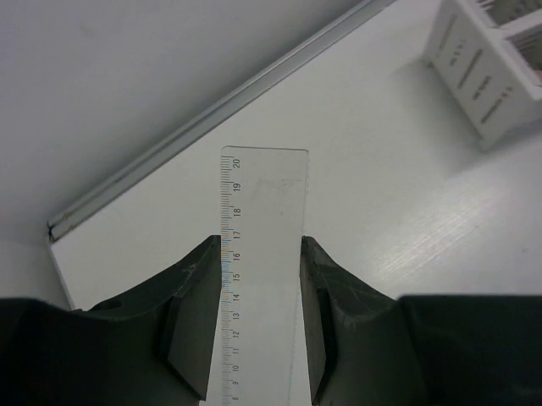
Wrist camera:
The point at column 339, row 30 has a depth from the camera of 59.7 cm.
As the crow flies, the point at column 9, row 249 to the point at column 117, row 102 is 35.0 cm.
Along the camera's viewing axis, the point at column 200, row 128 is 58.7 cm out.
The point at column 269, row 327 is at a depth of 15.7 cm.
Between the point at column 9, row 249 and the point at column 117, row 102, the nearer to the camera turns out to be the point at column 117, row 102.
The camera is separated from the point at column 103, row 292 by 52.1 cm.
Along the camera's viewing axis, the point at column 368, row 106 is 52.7 cm out.
